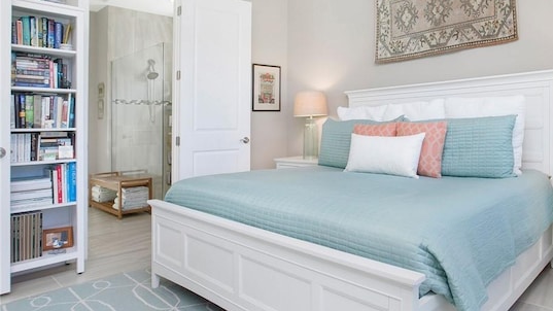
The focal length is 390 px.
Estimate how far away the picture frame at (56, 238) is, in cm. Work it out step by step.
Opposite edges: (42, 238), (73, 238)
Physical size ≈ 21.2 cm
Size in the image = 73 - 42 = 31 px
Distance = focal length × physical size / size in the image = 390 × 21.2 / 31 = 266.7 cm
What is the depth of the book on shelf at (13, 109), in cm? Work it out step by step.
Opposite edges: (12, 93), (13, 128)
Physical size ≈ 22.0 cm
Size in the image = √((13 - 12)² + (128 - 93)²) = 35 px
Distance = focal length × physical size / size in the image = 390 × 22.0 / 35 = 245.1 cm
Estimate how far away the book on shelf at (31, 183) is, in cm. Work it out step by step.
Opposite edges: (10, 186), (51, 182)
Physical size ≈ 27.1 cm
Size in the image = √((51 - 10)² + (186 - 182)²) = 41 px
Distance = focal length × physical size / size in the image = 390 × 27.1 / 41 = 257.8 cm
